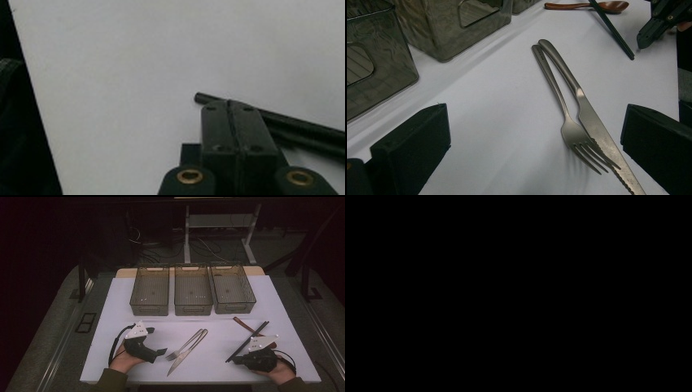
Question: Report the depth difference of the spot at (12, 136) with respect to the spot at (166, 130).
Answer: 108 mm

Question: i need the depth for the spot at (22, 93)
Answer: 245 mm

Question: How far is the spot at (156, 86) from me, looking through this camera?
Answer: 130 mm

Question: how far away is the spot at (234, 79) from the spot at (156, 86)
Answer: 32 mm

